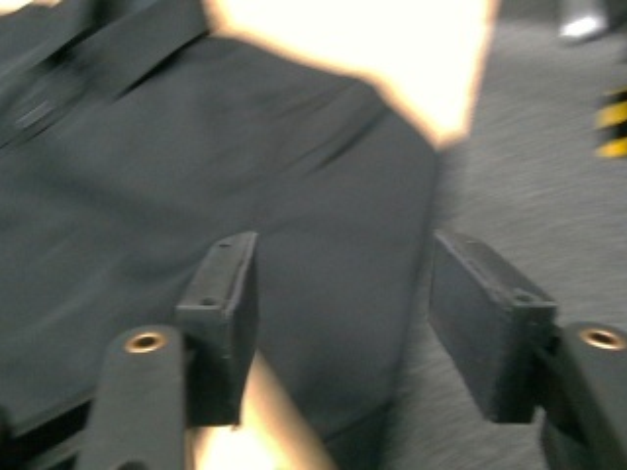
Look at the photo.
Of the spot at pixel (171, 112) and the spot at pixel (441, 216), which lies nearer to the camera?
Answer: the spot at pixel (441, 216)
Of the spot at pixel (518, 355) and the spot at pixel (600, 165), which is a longer way from the camera?
Answer: the spot at pixel (600, 165)
Calculate the distance from the spot at pixel (518, 355) to the spot at pixel (300, 147). Round it.
Answer: about 22 cm
